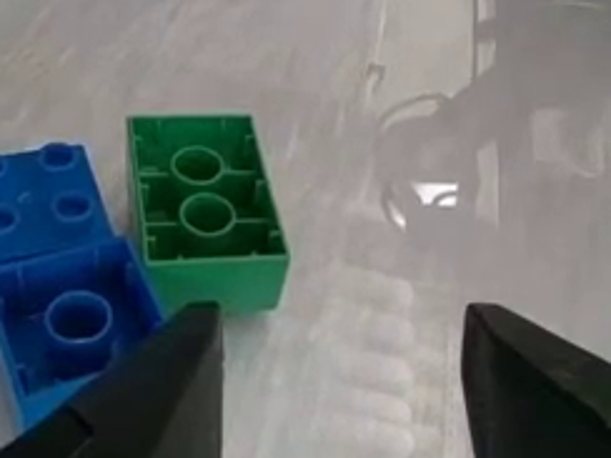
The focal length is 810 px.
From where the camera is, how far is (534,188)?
9.71 inches

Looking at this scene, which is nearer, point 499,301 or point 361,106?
point 499,301

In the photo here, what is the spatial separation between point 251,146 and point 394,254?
4.9 cm

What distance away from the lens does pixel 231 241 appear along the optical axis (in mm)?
182

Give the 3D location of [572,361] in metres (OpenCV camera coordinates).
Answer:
(0.028, 0.014, 0.089)

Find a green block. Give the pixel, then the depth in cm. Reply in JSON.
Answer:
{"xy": [201, 211], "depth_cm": 18.5}

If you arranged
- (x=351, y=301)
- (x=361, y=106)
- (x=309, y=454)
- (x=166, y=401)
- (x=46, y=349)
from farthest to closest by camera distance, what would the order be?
(x=361, y=106), (x=351, y=301), (x=309, y=454), (x=46, y=349), (x=166, y=401)

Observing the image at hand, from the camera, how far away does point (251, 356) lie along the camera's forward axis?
187mm

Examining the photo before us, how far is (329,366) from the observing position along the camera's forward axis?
0.189 meters

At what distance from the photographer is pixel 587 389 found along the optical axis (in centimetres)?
8.1

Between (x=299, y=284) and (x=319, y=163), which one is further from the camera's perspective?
(x=319, y=163)

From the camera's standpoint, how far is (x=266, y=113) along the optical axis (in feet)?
0.805

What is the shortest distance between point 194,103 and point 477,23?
121 mm

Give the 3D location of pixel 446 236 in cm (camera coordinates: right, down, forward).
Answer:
(3.8, 0.2, 22.5)

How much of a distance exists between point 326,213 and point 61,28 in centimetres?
10.8

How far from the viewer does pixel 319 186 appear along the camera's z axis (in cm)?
22.8

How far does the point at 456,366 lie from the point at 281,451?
0.162ft

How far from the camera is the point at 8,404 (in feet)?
0.545
